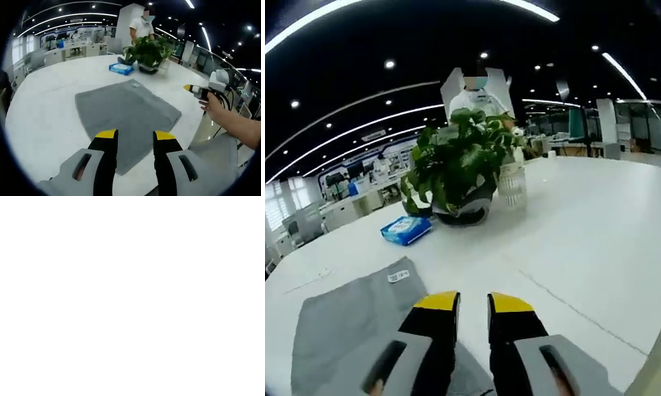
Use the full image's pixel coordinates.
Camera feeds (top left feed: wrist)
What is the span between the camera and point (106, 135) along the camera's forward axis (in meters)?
0.091

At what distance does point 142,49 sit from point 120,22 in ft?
11.868

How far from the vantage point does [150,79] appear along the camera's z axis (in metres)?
0.595

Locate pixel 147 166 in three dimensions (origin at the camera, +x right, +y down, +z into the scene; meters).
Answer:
(0.036, 0.192, 0.166)

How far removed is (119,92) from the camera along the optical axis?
40.6 centimetres

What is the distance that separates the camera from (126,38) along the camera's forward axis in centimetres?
277.1

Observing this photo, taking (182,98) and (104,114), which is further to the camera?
(182,98)

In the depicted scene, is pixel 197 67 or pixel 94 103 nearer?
pixel 94 103

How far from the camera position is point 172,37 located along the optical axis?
434.8 cm

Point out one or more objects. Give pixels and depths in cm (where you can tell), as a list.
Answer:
- broad white oval meeting table (45, 106)
- white shirt (141, 26): 121.6 cm

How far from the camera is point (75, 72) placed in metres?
0.509

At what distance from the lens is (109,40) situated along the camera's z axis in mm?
1791

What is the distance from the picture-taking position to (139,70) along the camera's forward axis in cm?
65.2

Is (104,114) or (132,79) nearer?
(104,114)

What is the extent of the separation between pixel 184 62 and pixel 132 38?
2.454m

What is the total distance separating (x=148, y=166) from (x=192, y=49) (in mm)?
6829

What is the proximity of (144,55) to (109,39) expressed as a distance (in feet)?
5.834

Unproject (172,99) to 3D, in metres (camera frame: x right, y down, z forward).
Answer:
(0.213, 0.031, 0.440)
